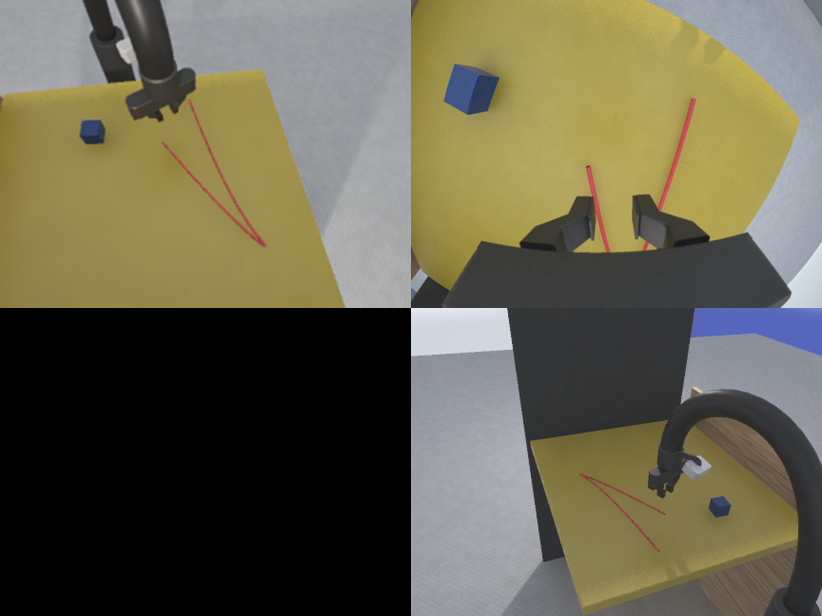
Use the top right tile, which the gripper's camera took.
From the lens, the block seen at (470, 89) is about 5 inches away.
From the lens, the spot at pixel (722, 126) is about 8 inches away.
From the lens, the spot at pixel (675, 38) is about 7 inches away.
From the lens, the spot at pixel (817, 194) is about 52 inches away.
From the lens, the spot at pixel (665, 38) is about 7 inches away.
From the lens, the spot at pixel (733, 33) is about 32 inches away.
